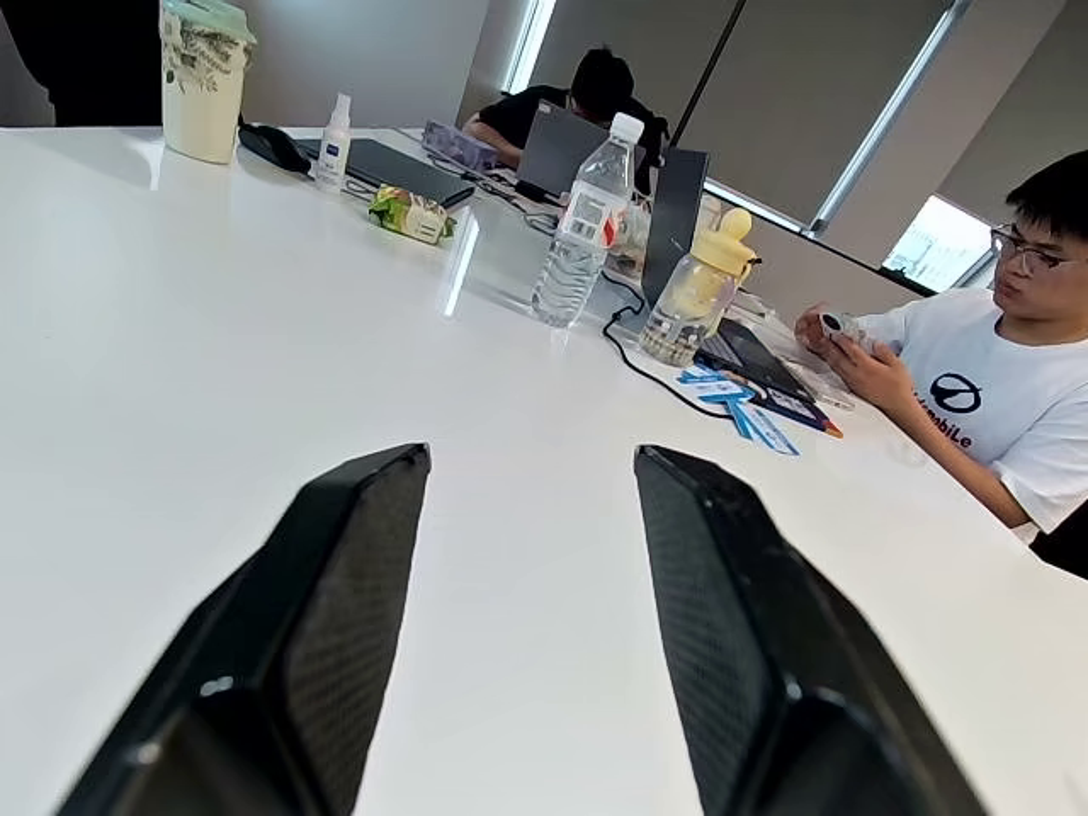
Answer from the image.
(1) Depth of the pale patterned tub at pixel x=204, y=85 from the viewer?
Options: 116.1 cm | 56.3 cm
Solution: 56.3 cm
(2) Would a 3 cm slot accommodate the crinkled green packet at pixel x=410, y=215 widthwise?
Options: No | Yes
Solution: No
